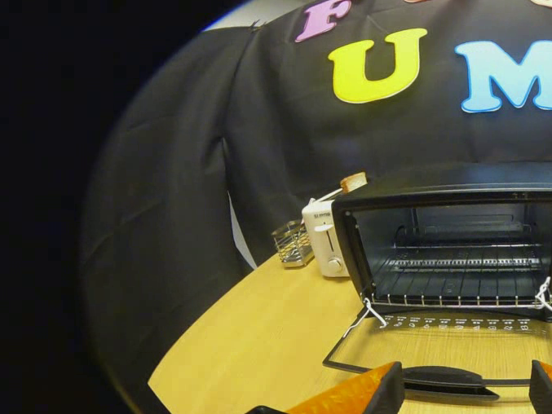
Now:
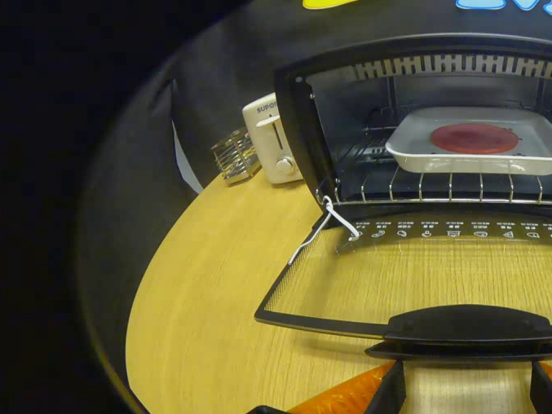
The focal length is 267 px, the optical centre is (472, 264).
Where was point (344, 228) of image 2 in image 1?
[377, 318]
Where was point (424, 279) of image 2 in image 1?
[427, 351]
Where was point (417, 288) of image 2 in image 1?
[422, 356]
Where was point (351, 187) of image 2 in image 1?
[382, 289]
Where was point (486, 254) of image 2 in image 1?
[467, 339]
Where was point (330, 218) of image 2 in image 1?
[368, 312]
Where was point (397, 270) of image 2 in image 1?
[411, 345]
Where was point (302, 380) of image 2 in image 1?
hidden
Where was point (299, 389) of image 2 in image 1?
hidden
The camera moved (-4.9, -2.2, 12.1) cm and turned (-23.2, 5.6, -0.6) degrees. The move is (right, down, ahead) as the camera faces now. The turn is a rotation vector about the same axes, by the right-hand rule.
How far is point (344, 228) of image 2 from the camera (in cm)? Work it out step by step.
Match in image 1: (377, 318)
Lens distortion: too large to triangulate
Depth by eye ≈ 21.2 cm
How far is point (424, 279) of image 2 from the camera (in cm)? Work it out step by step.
Match in image 1: (427, 351)
Lens distortion: too large to triangulate
Depth by eye ≈ 19.3 cm
